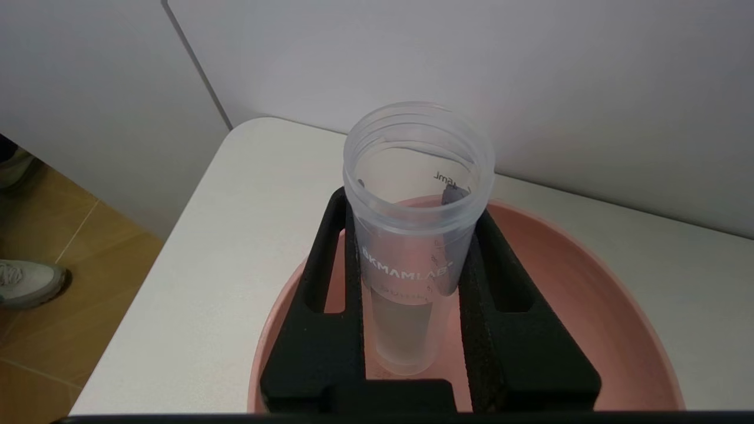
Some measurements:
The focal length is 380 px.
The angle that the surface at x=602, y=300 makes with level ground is 72 deg.
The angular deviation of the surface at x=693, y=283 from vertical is 90 deg.
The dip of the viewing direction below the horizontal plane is 67 deg.
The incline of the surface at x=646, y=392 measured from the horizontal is 72 deg.
